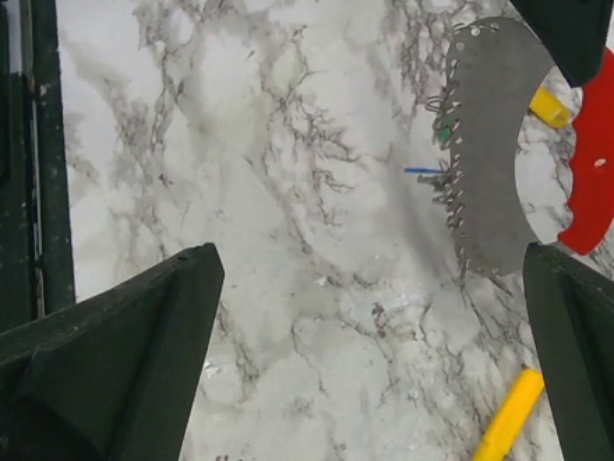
> Relative to my fingertips, how far to the side is the yellow-handled screwdriver at <503, 432>?
Right by 0.076 metres.
> Looking down the gripper's axis, how far ahead of the tips is the yellow-handled screwdriver at <503, 432>?
Around 0.022 metres.
